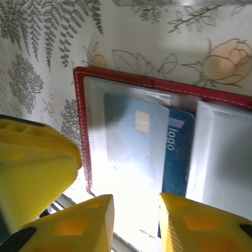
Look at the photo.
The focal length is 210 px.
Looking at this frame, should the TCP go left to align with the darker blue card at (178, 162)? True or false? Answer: False
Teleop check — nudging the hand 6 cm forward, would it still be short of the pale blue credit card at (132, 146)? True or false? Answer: False
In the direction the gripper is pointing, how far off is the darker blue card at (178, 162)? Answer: 1.8 cm
